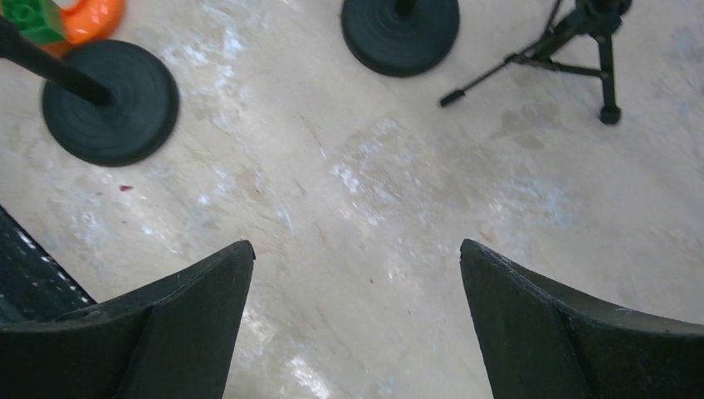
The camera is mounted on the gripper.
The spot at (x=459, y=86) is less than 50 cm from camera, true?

Yes.

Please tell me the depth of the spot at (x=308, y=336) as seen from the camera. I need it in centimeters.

31.0

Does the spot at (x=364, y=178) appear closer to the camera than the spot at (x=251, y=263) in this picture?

No.

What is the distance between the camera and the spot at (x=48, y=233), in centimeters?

30.5

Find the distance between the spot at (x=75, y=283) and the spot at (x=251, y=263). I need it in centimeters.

25.3

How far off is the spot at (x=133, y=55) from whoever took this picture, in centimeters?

30.8

